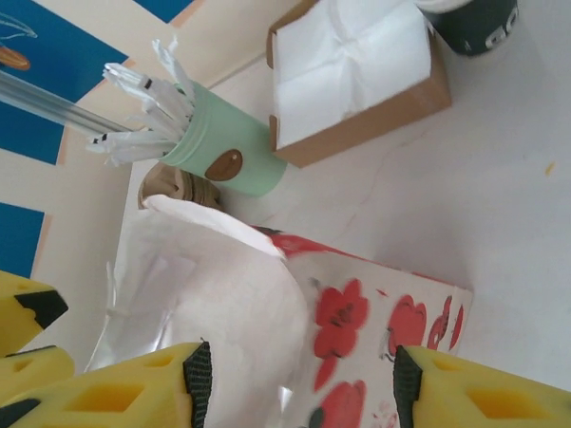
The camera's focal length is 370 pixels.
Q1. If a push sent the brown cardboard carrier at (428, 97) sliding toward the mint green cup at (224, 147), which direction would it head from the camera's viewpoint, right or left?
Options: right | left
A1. left

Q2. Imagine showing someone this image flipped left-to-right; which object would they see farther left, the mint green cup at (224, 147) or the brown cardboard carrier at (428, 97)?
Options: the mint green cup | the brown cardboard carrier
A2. the brown cardboard carrier

